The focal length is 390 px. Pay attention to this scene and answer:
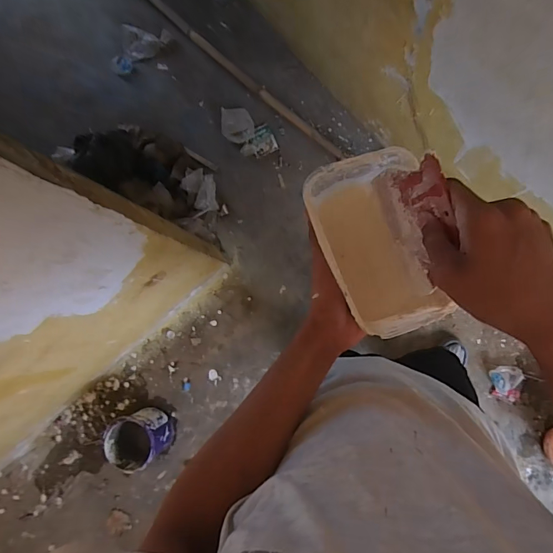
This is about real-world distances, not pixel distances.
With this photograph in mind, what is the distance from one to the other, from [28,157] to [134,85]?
120.4 cm

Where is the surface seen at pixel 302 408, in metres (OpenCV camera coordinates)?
(0.026, 0.135, 0.404)

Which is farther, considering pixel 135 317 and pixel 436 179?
pixel 135 317

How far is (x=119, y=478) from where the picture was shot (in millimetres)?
1414

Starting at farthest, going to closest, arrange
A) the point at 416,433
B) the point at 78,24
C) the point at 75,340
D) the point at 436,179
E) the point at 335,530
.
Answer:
the point at 78,24, the point at 75,340, the point at 416,433, the point at 436,179, the point at 335,530

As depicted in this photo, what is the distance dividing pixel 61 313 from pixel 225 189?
80.8 centimetres

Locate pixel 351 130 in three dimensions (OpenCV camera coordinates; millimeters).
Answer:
(276, -535, 1445)

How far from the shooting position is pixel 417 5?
795 mm

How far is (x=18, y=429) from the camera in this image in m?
1.241

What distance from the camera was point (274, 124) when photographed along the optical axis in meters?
1.480

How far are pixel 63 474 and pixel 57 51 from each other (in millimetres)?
1658

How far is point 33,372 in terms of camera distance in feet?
3.284

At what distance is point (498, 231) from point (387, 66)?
94.2 centimetres

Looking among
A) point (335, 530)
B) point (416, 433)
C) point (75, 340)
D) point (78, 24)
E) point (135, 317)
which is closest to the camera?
point (335, 530)

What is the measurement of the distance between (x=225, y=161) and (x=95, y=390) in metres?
0.980

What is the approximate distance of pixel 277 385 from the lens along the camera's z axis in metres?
0.402

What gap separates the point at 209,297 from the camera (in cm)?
145.2

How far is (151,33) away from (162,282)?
1068 mm

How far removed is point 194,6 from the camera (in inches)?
60.48

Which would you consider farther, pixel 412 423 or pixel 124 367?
pixel 124 367

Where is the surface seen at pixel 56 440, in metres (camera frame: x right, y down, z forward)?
(-0.800, 0.594, 1.432)

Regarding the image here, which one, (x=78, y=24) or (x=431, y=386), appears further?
(x=78, y=24)

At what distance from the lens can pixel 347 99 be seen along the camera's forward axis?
1390 millimetres
